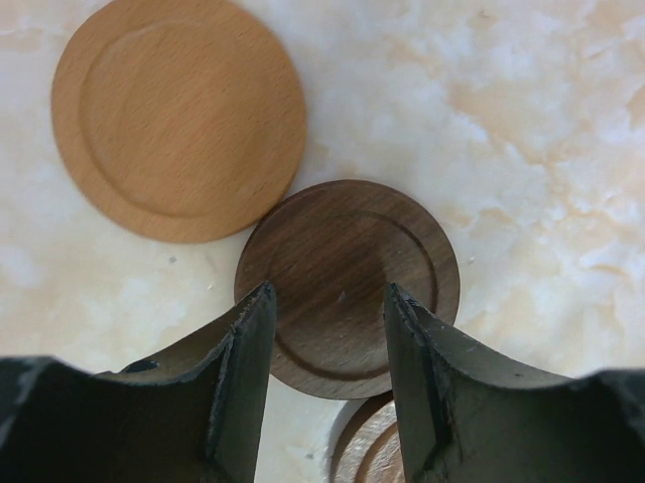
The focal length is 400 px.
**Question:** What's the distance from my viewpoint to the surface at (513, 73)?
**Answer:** ~15.4 cm

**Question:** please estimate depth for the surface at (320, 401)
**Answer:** ~16.9 cm

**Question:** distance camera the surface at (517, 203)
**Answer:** ~16.2 cm

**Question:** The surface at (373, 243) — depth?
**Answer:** ~15.4 cm

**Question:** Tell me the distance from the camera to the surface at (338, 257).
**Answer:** ~15.4 cm

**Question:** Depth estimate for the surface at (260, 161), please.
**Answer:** ~14.8 cm

